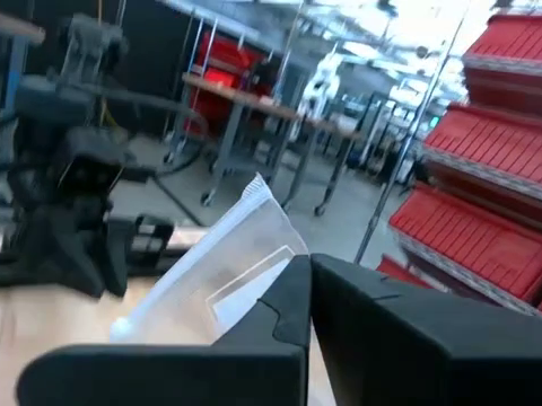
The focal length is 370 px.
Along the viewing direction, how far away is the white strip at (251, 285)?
15.2 cm, roughly.
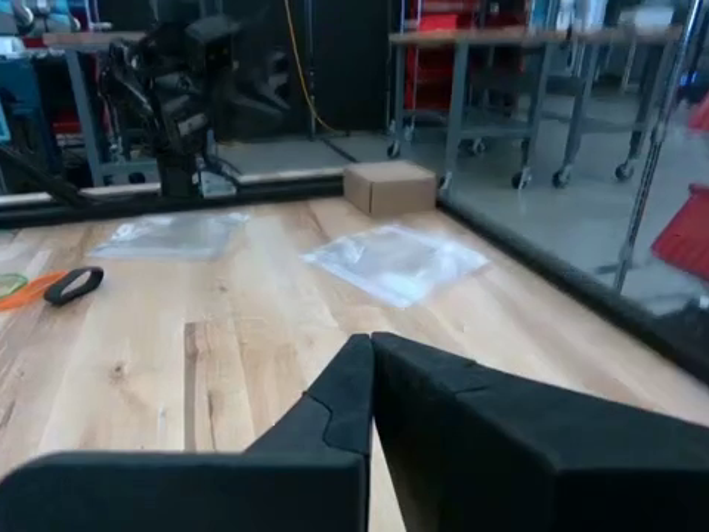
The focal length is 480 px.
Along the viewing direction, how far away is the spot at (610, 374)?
37.1 cm, roughly.
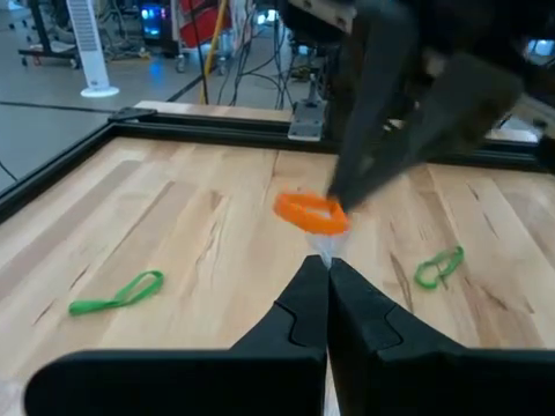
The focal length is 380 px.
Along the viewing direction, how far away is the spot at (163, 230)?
41.0 cm, roughly.
